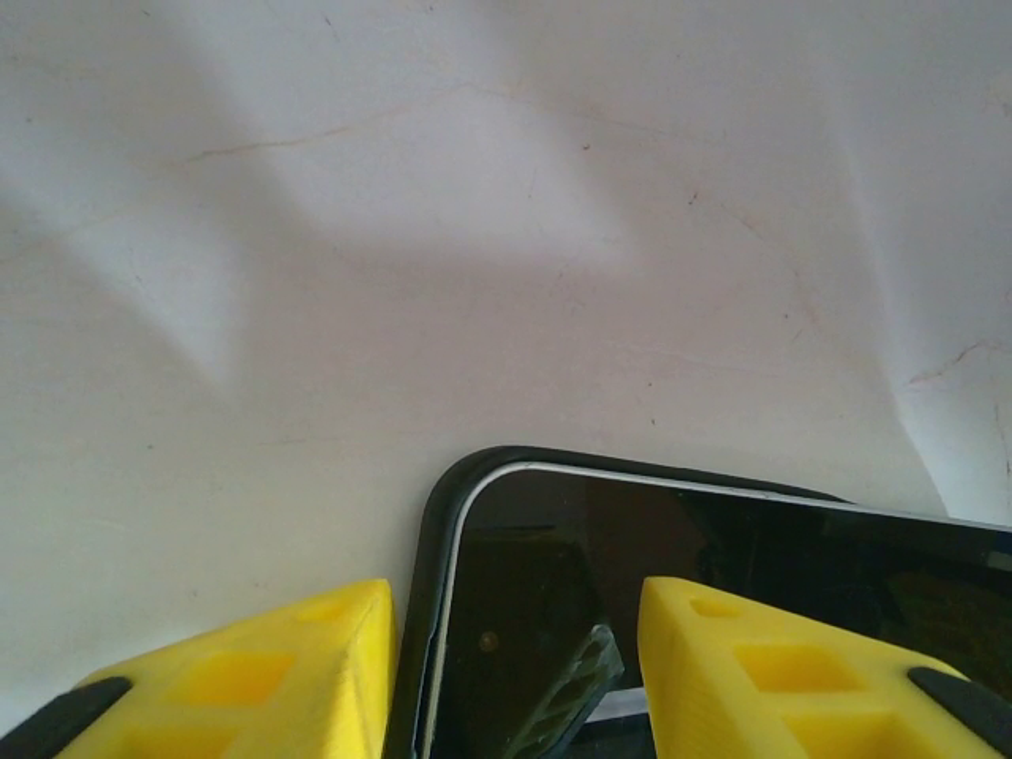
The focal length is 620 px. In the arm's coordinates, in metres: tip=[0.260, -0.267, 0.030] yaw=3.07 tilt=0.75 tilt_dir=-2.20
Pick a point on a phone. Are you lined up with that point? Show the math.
Phone: pixel (543, 541)
Spot straight below the gripper: (496, 601)
Offset right in the image ≈ 0.008 m
Offset up in the image ≈ 0.010 m
Image right, in the arm's axes = (cos(yaw), sin(yaw)) = (cos(3.07), sin(3.07)) = (-0.997, 0.072)
Image up, in the arm's axes = (-sin(yaw), cos(yaw)) = (-0.072, -0.997)
Move = offset right × image right + offset up × image up = 0.008 × (-0.997, 0.072) + 0.010 × (-0.072, -0.997) = (-0.009, -0.009) m
Goal = tip + move = (0.260, -0.267) + (-0.009, -0.009) = (0.251, -0.276) m
Distance to move = √((-0.009)² + (-0.009)²) = 0.013 m
Lined up (within 0.02 m)? 0.013 < 0.02, so yes
